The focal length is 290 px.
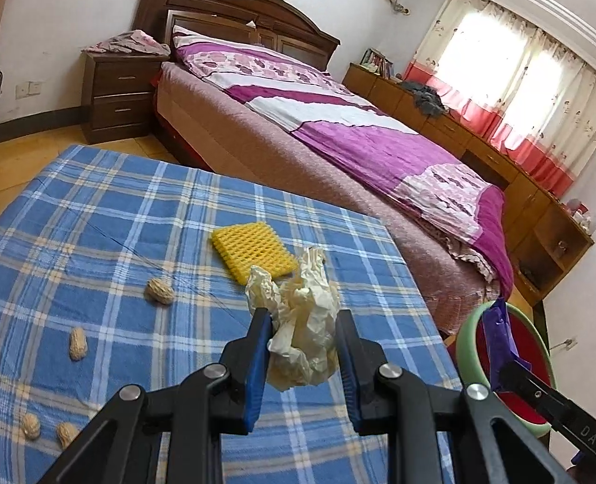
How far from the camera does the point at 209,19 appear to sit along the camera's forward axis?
1.46m

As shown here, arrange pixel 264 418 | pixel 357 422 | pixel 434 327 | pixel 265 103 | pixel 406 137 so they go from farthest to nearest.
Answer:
pixel 406 137 > pixel 265 103 > pixel 434 327 > pixel 264 418 > pixel 357 422

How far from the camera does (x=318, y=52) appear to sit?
2.42 m

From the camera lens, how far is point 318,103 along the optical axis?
1.45 metres

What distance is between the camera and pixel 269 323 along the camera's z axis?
0.11 m

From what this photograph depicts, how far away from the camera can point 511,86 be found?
2.15 m

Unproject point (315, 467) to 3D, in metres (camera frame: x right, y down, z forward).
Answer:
(0.012, 0.175, 0.173)

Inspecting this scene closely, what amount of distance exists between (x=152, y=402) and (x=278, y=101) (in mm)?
1276

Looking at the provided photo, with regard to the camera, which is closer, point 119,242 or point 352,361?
point 352,361

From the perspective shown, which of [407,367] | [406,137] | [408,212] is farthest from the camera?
[406,137]

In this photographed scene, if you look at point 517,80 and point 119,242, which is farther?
point 517,80

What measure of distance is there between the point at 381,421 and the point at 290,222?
35.3cm

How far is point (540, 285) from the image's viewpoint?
1887 millimetres

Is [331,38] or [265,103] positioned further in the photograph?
[331,38]

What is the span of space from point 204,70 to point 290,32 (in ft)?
4.23

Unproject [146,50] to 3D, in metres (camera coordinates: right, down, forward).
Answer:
(-0.848, -1.055, 1.171)

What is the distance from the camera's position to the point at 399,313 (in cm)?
35.0

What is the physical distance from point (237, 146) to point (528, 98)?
124.91 inches

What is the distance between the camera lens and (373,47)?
304.4 cm

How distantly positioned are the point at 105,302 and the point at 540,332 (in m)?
2.41

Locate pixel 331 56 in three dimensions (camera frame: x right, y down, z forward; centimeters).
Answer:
(36.4, -207.9, 273.2)

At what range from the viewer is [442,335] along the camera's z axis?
2.453 feet

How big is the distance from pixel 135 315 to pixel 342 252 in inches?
11.00
